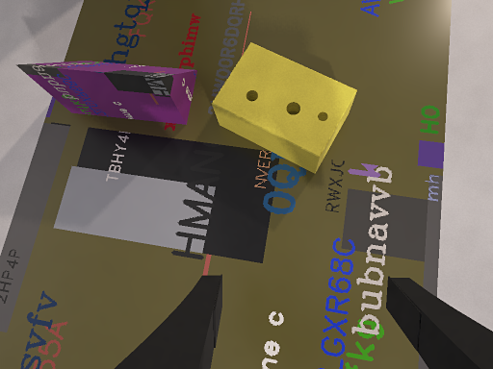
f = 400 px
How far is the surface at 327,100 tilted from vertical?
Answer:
90°.
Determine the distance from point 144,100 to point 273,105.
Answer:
7.3 cm.
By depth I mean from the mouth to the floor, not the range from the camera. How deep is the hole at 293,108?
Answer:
1.1 cm.
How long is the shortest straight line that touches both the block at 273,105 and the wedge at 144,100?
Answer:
2.1 cm.
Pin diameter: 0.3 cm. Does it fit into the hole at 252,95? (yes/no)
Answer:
Yes.
